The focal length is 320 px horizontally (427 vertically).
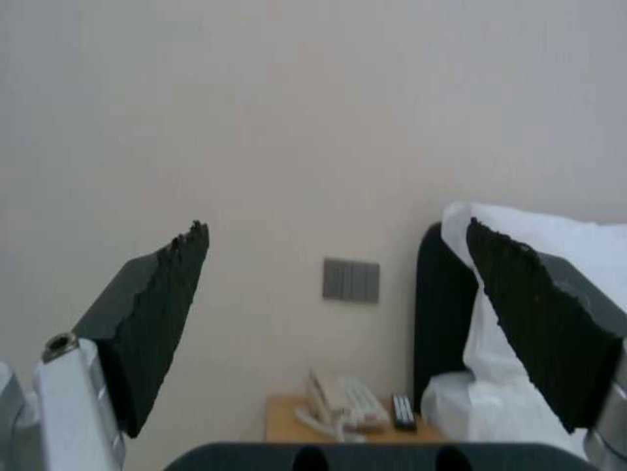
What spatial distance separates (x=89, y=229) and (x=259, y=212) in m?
0.455

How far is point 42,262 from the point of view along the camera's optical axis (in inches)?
32.38

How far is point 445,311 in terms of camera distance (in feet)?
2.869

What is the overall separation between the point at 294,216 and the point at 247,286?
0.662 ft

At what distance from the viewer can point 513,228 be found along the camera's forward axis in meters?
0.835

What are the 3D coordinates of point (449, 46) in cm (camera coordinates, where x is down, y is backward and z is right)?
(-46.2, -103.2, 43.7)

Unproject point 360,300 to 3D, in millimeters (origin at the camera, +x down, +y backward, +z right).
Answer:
(146, -952, 137)

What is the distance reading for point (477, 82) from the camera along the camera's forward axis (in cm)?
104.6

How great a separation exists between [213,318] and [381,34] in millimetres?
824

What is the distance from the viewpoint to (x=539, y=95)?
107.6 centimetres

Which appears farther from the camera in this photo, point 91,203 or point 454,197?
point 454,197

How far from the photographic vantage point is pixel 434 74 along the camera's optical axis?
40.34 inches

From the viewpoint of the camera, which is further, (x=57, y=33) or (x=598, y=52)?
(x=598, y=52)

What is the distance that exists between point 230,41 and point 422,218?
709mm

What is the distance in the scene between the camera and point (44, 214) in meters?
0.831

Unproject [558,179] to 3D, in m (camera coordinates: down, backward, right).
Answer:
(-0.143, -1.080, 0.833)

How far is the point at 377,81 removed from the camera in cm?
99.7

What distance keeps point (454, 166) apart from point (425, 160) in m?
0.103

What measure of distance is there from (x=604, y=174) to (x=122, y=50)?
1.586m

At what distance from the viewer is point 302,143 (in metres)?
0.954
